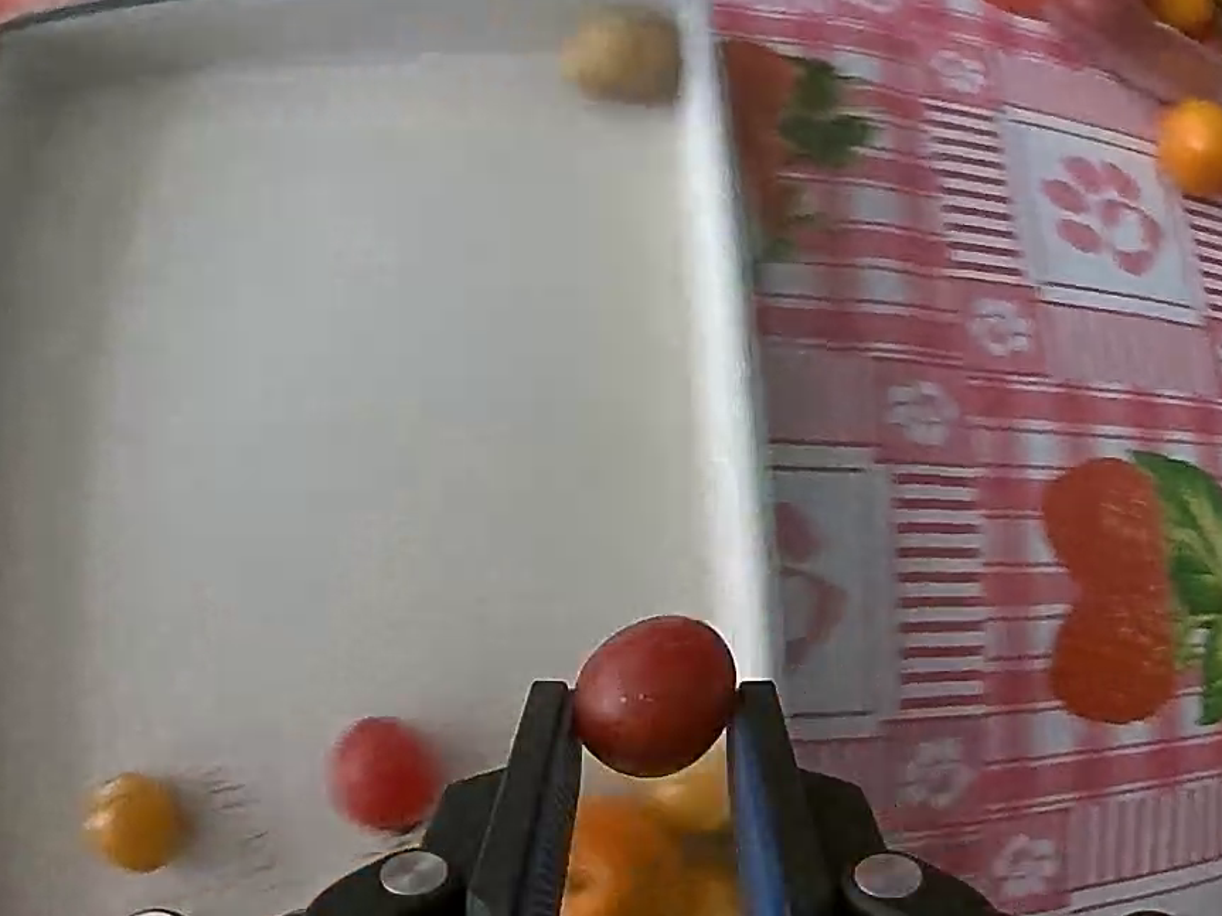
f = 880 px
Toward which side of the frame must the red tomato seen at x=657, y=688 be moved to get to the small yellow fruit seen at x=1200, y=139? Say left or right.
right

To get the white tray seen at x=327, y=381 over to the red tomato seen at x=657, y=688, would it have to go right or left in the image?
right

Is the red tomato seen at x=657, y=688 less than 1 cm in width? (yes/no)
no

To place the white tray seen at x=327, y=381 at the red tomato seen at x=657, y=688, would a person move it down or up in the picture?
down

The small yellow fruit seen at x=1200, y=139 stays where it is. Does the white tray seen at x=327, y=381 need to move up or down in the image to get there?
up

